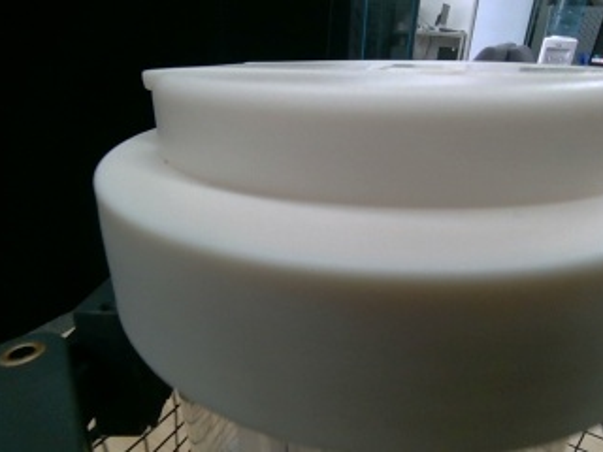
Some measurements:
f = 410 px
The spot at x=287, y=49 and the spot at x=500, y=51 differ in depth, and the closer of them is the spot at x=287, y=49.
The estimated depth of the spot at x=456, y=53 from the camera is 4.39 metres.
The scene depth at the spot at x=289, y=55 is 1.17 metres.
